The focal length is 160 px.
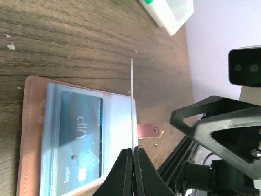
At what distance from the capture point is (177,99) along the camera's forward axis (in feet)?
1.524

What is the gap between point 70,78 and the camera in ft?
0.520

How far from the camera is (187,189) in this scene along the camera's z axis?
414mm

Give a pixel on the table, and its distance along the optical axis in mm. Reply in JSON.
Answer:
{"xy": [61, 33], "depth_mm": 154}

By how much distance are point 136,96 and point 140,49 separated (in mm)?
93

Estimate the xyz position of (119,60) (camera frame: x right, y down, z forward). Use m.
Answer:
(-0.018, -0.056, 0.233)

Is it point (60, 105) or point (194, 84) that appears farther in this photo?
point (194, 84)

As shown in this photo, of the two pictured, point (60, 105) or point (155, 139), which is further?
point (155, 139)

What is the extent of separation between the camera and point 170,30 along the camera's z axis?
1.168 ft

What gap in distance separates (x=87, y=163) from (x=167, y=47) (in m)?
0.368

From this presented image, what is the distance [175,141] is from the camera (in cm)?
41.4

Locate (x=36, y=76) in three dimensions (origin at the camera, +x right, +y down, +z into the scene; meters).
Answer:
(-0.078, -0.018, 0.128)

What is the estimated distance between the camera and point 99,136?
0.556 feet

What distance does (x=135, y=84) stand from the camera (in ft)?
0.876

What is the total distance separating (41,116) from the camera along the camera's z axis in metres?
0.124

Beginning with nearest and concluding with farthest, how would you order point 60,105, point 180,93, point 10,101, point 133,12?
point 10,101, point 60,105, point 133,12, point 180,93

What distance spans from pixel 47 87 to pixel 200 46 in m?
0.680

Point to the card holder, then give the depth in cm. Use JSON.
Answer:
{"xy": [30, 123], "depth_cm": 12.0}

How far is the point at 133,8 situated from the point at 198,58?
482 mm
